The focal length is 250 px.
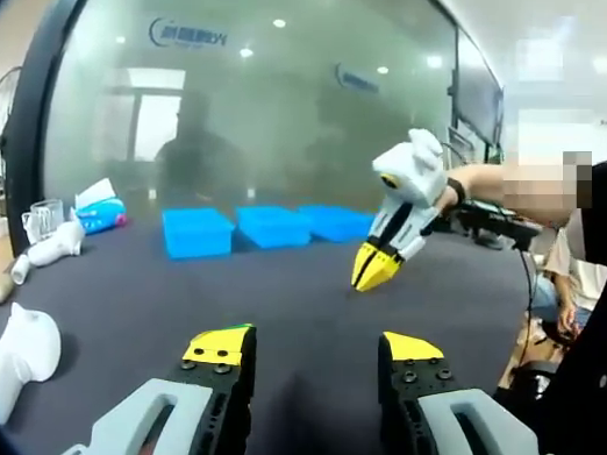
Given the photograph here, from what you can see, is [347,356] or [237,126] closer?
[347,356]

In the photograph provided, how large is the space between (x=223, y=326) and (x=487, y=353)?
0.280 metres

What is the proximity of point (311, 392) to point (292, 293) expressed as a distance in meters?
0.160

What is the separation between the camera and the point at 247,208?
58.8 cm

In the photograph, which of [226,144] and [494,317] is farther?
[226,144]

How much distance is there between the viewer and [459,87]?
0.637 m

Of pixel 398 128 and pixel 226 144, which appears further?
pixel 398 128

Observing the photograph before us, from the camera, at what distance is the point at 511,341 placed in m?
0.190

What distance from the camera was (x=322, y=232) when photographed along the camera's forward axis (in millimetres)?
577

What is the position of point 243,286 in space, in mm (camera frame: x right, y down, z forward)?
(-80, 78, 313)

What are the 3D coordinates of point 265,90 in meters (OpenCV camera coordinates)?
(-0.119, -0.410, 0.654)

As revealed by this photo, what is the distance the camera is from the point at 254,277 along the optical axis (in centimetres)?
34.4

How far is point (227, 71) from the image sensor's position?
577mm

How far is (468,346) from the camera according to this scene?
199mm

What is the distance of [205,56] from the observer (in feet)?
1.726

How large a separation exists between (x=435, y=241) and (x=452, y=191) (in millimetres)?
417

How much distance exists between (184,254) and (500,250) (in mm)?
834
